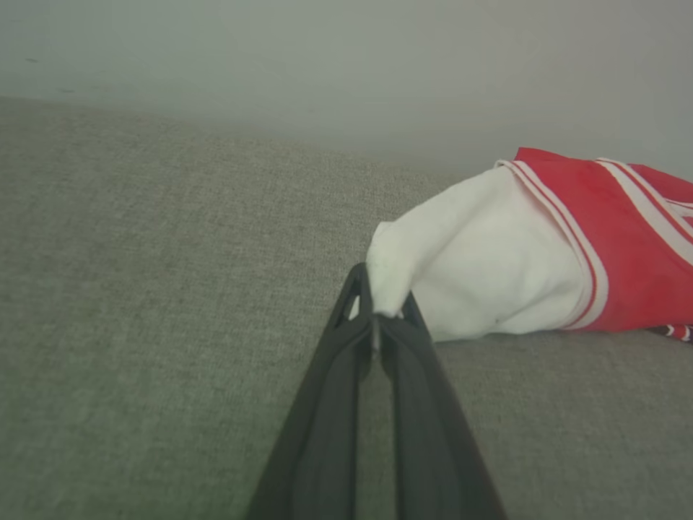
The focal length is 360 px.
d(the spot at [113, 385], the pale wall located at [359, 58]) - 29.2 cm.
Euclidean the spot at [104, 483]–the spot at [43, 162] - 18.4 cm.
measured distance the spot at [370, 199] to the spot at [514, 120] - 20.1 cm.
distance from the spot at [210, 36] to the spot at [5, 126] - 16.4 cm.
